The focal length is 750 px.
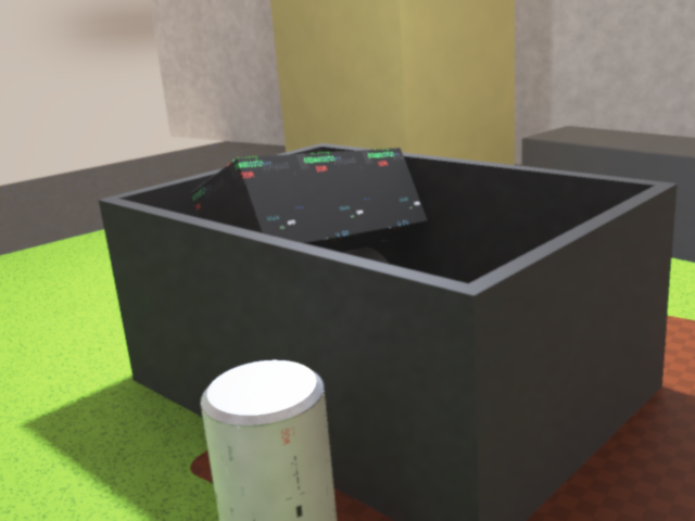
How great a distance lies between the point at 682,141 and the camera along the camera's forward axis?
2.173 meters

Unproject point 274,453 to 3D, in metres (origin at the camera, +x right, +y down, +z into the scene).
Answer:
(-0.037, 0.098, 0.384)

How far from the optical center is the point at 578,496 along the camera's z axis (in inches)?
19.10

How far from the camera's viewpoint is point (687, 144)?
2.127 metres

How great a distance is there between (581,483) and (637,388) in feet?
0.356

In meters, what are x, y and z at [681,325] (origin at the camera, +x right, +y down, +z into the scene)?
(0.319, 0.062, 0.709)

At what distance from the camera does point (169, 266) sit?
1.915ft

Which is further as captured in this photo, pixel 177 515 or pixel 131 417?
pixel 131 417

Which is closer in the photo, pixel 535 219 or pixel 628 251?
pixel 628 251

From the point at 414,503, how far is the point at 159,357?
0.279m

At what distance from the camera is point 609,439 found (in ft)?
1.780

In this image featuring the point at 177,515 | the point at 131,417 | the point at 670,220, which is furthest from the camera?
the point at 131,417

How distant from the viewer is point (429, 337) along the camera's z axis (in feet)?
1.342

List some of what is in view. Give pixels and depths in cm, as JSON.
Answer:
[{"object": "box", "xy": [316, 198], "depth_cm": 61.7}]

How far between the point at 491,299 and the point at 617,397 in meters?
0.208

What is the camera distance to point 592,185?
586 millimetres

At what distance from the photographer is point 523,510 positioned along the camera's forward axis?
46.3cm

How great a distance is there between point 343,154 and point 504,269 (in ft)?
0.921
